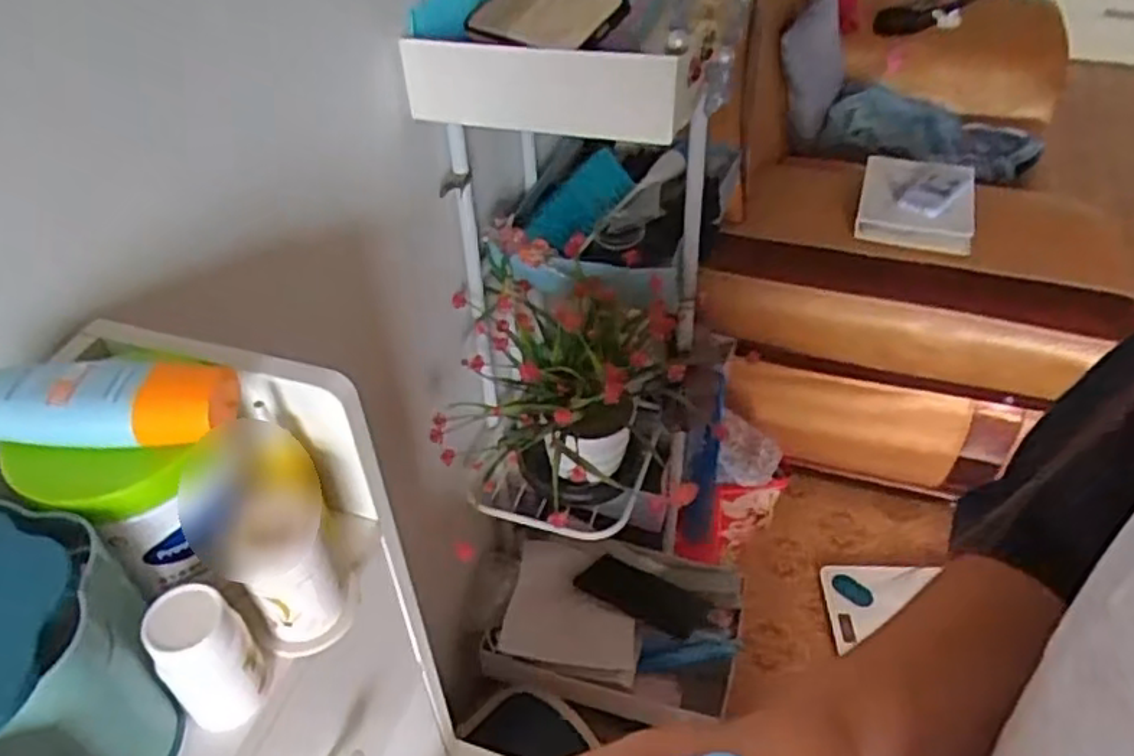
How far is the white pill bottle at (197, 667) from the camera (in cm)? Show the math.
Endpoints: (164, 592), (251, 721)
Actual size ~ 6.6 cm
Size in pixels = sqrt((251 - 164)**2 + (721 - 592)**2) = 156 px
Focal length ~ 820 px
Depth = focal length * actual size / size in pixels = 820 * 6.6 / 156 = 34.7 cm
